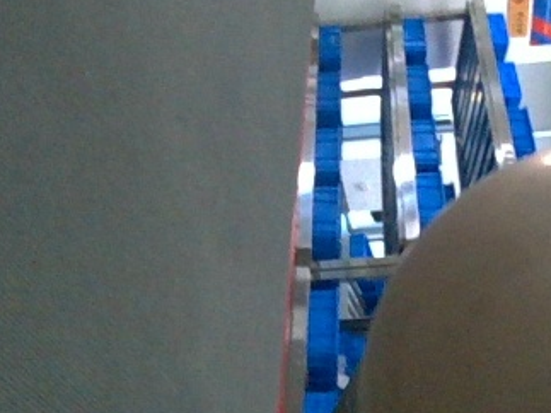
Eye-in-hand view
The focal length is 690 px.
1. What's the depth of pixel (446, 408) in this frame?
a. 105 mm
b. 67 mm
b.
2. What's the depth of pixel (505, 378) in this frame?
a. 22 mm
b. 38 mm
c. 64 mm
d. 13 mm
c.
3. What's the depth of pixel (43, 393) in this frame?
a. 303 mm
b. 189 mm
a.
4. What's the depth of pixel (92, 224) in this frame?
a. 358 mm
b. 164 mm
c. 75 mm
a.
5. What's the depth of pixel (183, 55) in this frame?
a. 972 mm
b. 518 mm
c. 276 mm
b.
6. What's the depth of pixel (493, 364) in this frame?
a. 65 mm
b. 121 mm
a.
